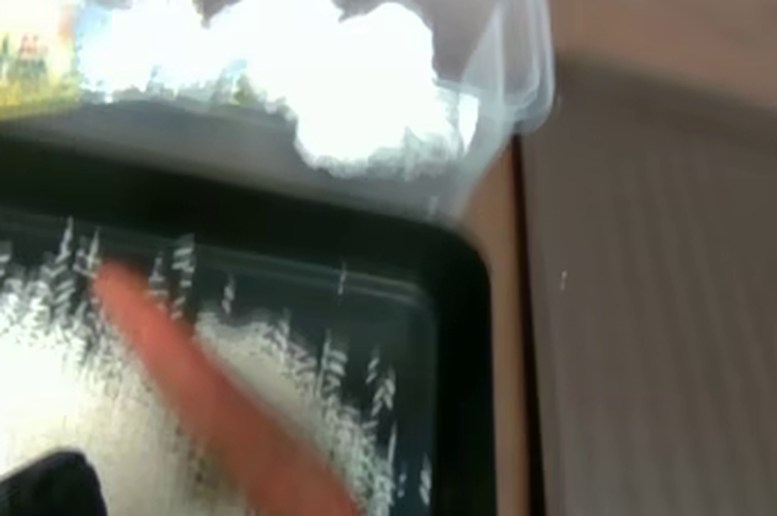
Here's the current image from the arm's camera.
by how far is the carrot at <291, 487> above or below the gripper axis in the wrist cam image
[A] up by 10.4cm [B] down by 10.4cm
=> B
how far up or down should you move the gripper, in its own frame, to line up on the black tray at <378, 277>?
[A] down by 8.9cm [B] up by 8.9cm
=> A
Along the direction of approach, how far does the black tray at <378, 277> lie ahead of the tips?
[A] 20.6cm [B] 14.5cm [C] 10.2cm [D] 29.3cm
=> A
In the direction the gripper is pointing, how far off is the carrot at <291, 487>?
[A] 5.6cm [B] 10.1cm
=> B
